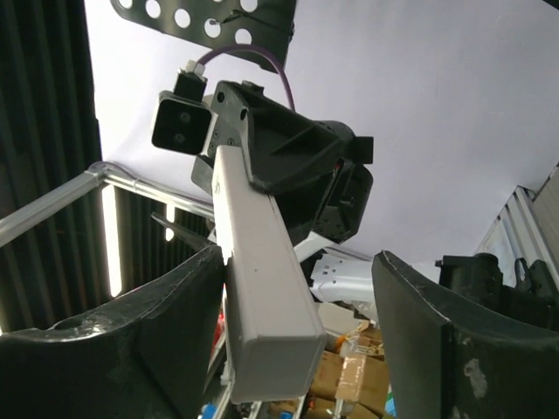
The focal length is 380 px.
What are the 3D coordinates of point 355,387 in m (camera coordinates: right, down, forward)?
(0.699, 1.640, 3.422)

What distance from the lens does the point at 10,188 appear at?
2376mm

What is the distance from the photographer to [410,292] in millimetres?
92

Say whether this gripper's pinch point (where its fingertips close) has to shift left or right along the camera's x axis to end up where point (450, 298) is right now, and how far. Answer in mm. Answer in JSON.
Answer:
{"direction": "right", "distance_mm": 34}

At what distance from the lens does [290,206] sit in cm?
25.3

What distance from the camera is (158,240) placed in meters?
4.029

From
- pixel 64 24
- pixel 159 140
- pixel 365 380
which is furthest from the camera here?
pixel 365 380

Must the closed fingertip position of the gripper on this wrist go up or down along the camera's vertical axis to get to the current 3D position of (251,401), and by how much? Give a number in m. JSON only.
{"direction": "down", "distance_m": 0.040}

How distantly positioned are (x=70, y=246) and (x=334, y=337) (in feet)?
11.428

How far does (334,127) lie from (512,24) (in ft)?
1.476

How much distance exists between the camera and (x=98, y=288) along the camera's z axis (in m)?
3.505

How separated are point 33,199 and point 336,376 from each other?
3561 millimetres

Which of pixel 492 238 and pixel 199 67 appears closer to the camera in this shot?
pixel 199 67

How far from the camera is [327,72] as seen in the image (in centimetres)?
70.7

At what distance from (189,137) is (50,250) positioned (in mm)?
3123

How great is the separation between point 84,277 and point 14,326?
2.111 feet

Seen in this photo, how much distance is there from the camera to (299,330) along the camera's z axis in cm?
10.9

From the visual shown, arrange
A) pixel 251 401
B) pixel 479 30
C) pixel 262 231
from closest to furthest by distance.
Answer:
pixel 251 401
pixel 262 231
pixel 479 30

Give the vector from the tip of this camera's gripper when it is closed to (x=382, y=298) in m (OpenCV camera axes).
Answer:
(0.025, 0.011, -0.032)

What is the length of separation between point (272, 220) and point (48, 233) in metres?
3.193

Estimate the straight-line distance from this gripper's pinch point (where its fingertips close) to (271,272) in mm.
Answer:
23

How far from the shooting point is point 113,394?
6.4cm

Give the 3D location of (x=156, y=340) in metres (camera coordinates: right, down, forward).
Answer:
(-0.024, 0.026, 0.077)

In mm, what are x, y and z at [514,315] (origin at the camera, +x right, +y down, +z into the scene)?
(289, 131, 443)

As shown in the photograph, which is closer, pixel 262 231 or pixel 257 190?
pixel 262 231

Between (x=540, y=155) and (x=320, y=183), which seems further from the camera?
(x=540, y=155)

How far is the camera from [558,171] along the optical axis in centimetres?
56.8
